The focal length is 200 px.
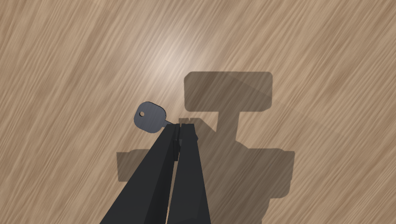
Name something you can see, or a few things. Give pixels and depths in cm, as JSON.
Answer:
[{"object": "key", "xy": [150, 117], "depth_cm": 15.5}]

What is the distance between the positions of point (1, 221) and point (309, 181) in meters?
0.27

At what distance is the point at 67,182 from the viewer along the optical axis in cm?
16.6

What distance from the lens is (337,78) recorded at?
0.507ft

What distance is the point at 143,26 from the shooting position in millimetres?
146

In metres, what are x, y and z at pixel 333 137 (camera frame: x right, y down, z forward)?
(0.111, 0.021, 0.163)

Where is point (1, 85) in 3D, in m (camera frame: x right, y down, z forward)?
(-0.150, -0.020, 0.152)

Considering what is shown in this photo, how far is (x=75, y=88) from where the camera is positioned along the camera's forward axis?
0.502 feet

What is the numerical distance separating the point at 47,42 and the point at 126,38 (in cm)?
5.8

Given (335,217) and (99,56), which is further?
(335,217)

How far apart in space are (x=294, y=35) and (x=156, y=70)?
4.22 inches

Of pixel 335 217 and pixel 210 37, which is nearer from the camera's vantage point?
pixel 210 37

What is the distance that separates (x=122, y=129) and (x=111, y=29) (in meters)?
0.08

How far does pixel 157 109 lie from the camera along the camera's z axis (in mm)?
154

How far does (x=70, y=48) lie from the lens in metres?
0.15

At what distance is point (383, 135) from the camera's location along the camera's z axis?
0.535 feet

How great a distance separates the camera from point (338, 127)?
0.16 meters
